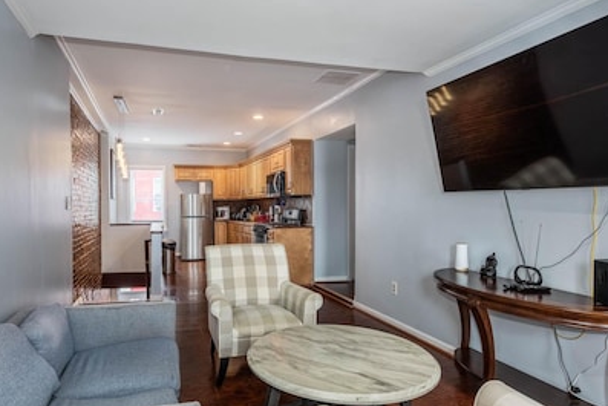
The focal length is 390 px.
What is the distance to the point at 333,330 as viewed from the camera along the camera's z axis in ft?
7.35

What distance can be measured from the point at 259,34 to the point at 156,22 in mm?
662

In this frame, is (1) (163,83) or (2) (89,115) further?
(2) (89,115)

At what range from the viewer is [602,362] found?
2360 millimetres

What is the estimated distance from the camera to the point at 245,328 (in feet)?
8.42

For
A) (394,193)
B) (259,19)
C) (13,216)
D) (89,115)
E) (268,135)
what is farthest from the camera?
(268,135)

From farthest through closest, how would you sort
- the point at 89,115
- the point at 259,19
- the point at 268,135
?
the point at 268,135 → the point at 89,115 → the point at 259,19

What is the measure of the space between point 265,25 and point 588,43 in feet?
5.65

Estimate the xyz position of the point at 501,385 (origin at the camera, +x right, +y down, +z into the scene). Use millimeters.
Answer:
(636, 601, 1367)

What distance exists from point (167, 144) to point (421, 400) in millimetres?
7295

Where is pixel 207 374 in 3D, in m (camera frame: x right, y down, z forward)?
(-0.72, 1.26, 2.79)

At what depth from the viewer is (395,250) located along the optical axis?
13.3ft

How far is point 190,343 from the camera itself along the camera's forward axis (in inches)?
134

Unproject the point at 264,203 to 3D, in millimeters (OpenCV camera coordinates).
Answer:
(-878, 6, 8079)

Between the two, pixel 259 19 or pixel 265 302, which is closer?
pixel 259 19

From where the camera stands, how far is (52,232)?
285 cm

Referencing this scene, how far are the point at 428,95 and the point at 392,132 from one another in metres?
0.82

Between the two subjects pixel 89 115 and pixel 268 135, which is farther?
pixel 268 135

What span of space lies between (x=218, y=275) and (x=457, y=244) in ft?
6.21

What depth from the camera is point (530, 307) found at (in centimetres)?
226

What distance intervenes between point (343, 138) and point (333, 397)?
184 inches

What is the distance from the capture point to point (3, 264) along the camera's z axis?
190 cm

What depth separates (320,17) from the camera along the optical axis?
2436mm
